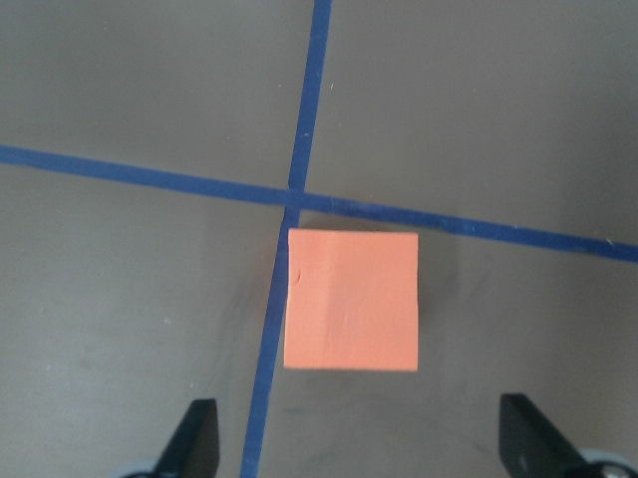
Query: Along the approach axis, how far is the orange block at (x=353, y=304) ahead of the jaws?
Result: It's 2 inches.
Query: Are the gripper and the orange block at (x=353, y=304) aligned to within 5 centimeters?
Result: yep
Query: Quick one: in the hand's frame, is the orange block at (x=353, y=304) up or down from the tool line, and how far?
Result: It's 1 inch up in the gripper's frame.
